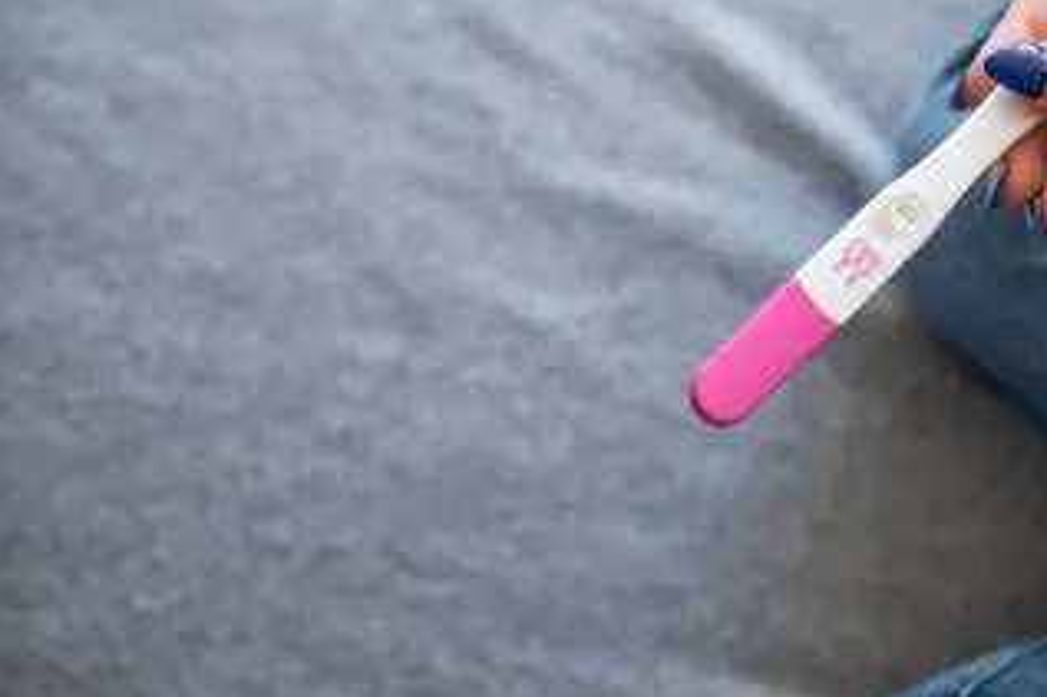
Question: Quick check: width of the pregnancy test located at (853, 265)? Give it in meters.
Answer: roughly 0.016 m

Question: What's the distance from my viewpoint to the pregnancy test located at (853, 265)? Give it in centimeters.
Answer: roughly 62.2 cm

